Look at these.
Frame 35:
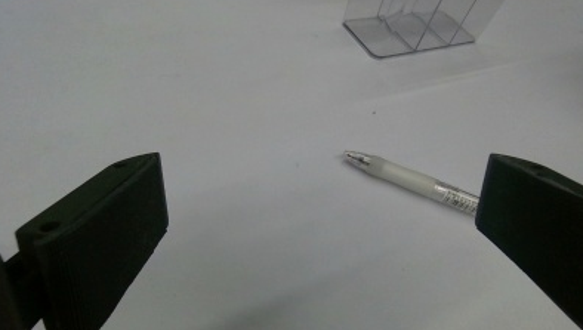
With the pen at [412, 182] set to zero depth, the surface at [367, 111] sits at 4.0 cm.
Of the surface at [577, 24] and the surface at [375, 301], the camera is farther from the surface at [577, 24].
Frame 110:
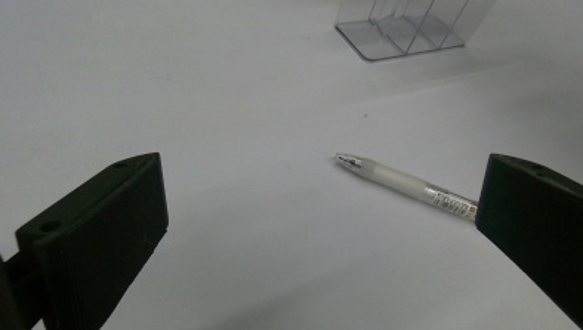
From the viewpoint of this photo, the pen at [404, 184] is 18.9 cm away.
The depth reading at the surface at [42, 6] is 24.4 cm.
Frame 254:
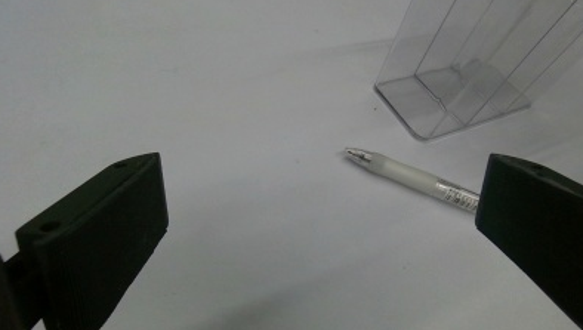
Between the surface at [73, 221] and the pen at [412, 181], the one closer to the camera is the surface at [73, 221].
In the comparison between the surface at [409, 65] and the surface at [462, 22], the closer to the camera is the surface at [462, 22].
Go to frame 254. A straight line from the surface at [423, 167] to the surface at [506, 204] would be 12.3 cm long.
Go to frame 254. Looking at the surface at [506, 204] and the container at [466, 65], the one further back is the container at [466, 65].
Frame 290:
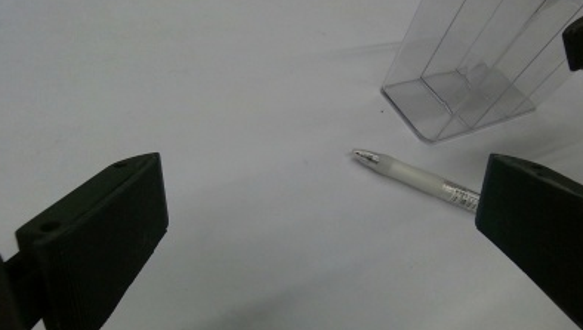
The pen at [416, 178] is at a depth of 18.8 cm.
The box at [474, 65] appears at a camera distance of 16.9 cm.
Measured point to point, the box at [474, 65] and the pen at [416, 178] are 6.9 cm apart.
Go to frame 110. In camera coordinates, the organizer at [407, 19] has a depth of 26.7 cm.
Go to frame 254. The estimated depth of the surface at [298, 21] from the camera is 27.5 cm.
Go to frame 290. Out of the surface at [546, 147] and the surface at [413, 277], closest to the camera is the surface at [413, 277].
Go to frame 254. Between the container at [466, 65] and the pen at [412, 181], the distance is 6.9 cm.
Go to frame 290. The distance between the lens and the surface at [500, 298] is 15.8 cm.
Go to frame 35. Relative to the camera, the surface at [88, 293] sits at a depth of 6.1 cm.
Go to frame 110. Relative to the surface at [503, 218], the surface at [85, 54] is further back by 13.7 cm.
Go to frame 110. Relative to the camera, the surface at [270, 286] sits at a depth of 14.8 cm.
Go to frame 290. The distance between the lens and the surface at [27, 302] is 5.3 cm.
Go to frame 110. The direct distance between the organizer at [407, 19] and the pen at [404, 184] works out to 15.9 cm.
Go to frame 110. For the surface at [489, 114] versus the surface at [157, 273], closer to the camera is the surface at [157, 273].
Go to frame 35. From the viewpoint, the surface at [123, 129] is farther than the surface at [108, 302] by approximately 12.0 cm.
